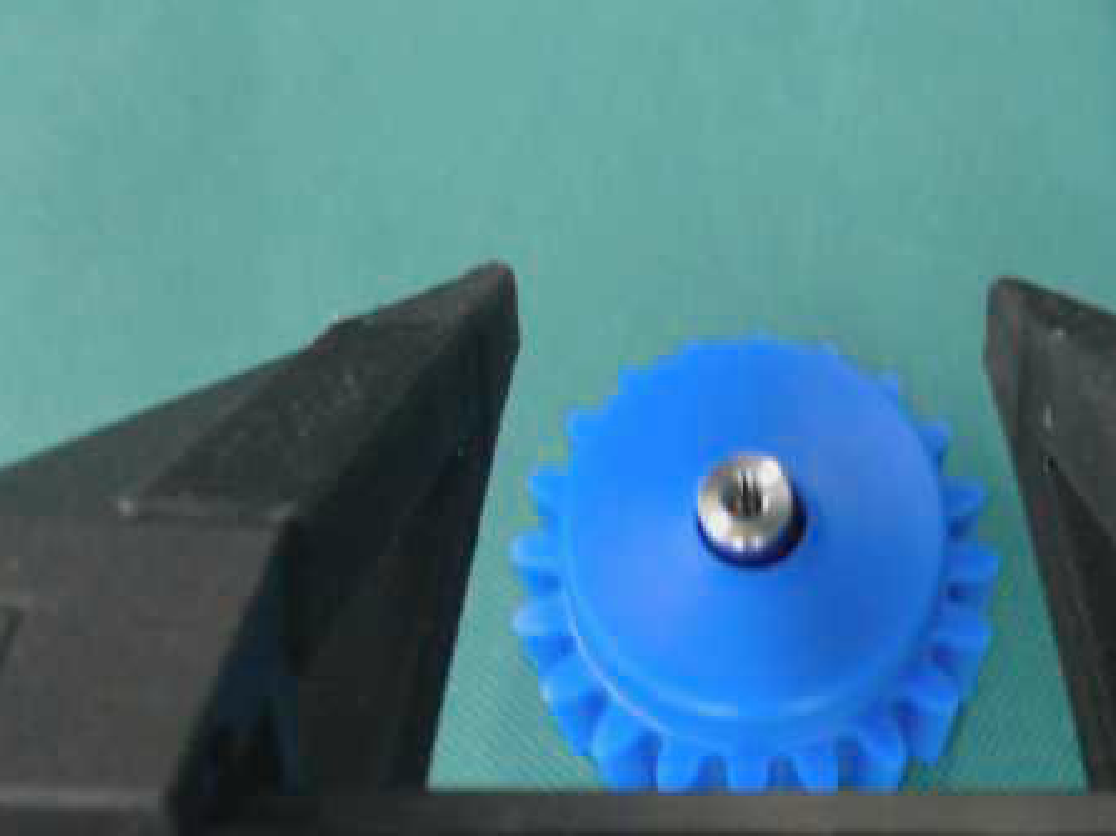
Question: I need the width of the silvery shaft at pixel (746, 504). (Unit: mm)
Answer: About 13 mm, judging by the image.

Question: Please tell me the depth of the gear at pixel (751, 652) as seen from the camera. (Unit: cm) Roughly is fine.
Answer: 19 cm or so.

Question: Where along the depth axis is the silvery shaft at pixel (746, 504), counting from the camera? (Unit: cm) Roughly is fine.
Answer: Looks like 20 cm.

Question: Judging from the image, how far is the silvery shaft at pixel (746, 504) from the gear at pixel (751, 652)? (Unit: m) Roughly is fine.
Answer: About 0.02 m apart.

